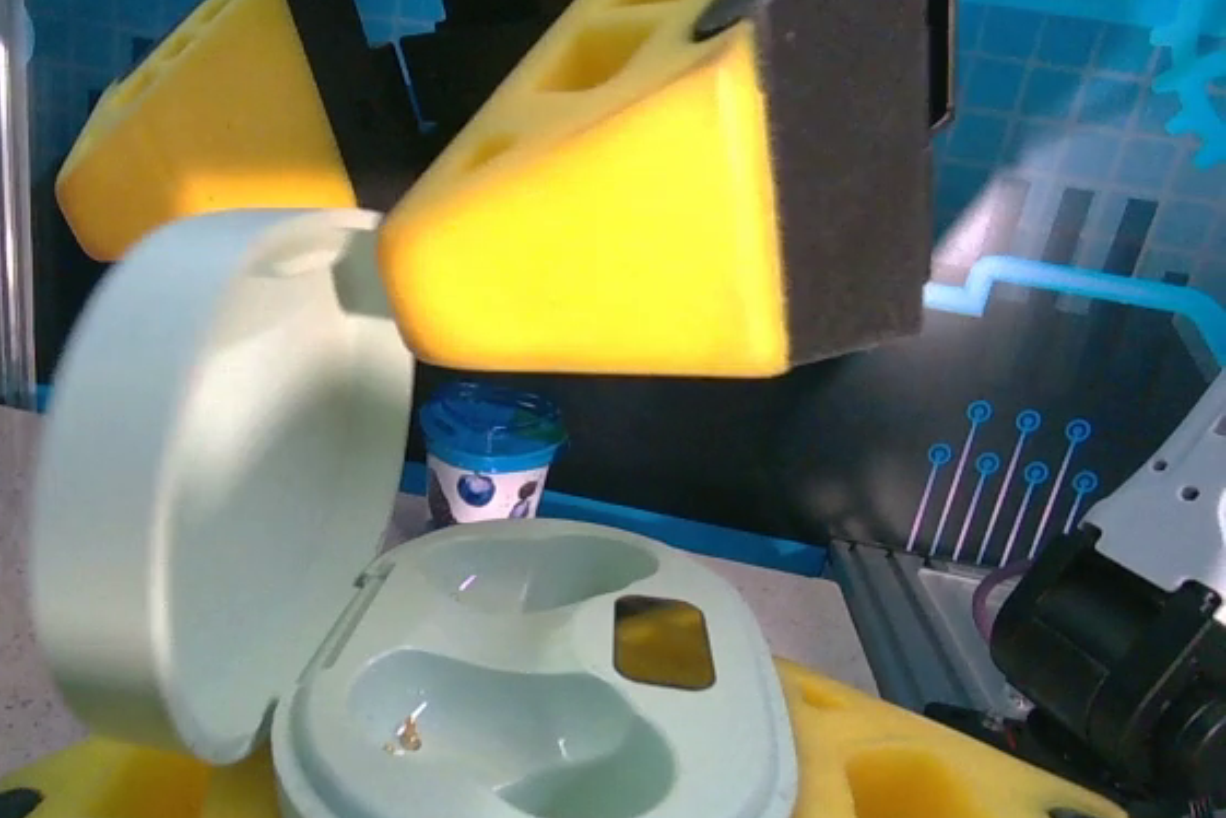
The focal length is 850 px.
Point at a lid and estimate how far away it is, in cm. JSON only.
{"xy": [160, 466], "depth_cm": 4.9}
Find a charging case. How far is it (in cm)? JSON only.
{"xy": [519, 718], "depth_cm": 6.6}
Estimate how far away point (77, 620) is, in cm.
5.2
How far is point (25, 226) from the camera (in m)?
0.71
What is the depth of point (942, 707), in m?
0.47
